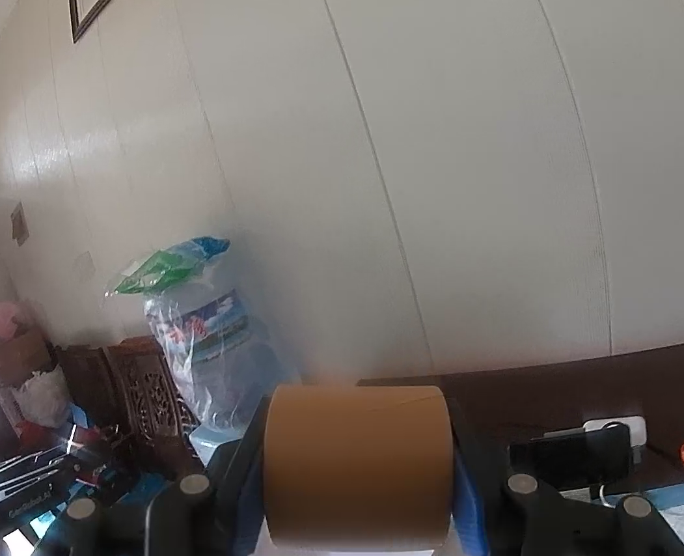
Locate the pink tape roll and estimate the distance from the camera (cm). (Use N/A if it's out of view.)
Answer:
N/A
How far back from the lens is point (683, 269), in cm?
Answer:
It's roughly 53.7 cm from the lens.
Give the pixel coordinates of a tape roll. (Use N/A if it's out of view.)
Answer:
(357, 467)
What depth does the camera see point (47, 454) at, in cm?
Answer:
Around 21.1 cm.
